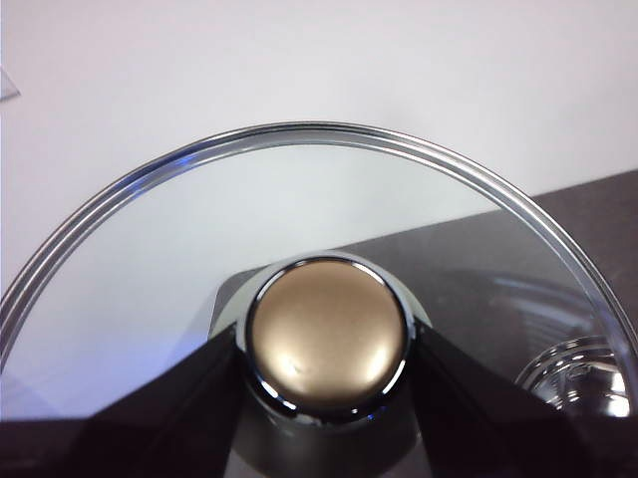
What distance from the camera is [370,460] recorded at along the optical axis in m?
0.107

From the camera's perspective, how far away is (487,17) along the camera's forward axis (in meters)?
0.752

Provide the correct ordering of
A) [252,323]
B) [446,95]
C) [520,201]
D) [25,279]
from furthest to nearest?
[446,95] → [520,201] → [25,279] → [252,323]

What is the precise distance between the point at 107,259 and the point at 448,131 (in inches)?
25.70

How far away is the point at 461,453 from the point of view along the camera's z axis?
0.291ft

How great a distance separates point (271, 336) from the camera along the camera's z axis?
9.7 cm

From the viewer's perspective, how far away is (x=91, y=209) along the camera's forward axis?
0.175 m

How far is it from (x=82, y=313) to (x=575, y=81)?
94.7 cm

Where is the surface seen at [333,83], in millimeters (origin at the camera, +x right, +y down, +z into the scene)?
(13, -284, 822)

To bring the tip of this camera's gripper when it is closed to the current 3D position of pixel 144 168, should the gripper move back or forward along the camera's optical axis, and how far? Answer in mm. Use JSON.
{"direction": "forward", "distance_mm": 50}

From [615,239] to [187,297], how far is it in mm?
757

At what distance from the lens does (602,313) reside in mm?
176

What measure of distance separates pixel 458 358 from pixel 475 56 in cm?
77.8

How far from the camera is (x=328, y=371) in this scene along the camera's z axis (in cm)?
9.2

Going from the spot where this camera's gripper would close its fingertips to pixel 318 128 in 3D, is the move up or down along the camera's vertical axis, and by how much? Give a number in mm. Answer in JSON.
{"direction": "up", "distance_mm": 76}

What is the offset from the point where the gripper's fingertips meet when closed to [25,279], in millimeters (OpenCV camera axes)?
(-109, -13, 31)

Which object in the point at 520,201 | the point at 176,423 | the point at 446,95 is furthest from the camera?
the point at 446,95

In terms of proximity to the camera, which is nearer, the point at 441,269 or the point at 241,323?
the point at 241,323

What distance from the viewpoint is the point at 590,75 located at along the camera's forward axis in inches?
30.03

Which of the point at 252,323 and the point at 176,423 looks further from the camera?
the point at 252,323

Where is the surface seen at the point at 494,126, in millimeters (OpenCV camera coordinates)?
(303, -203, 817)

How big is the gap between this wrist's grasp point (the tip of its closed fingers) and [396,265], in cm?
74.8

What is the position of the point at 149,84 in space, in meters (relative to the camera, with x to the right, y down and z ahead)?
(-0.334, -0.293, 0.857)

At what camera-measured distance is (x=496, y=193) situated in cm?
19.2

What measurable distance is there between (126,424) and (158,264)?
2.657 ft

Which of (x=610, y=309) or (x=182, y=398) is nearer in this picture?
(x=182, y=398)

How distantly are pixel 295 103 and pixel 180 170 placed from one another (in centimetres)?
68.5
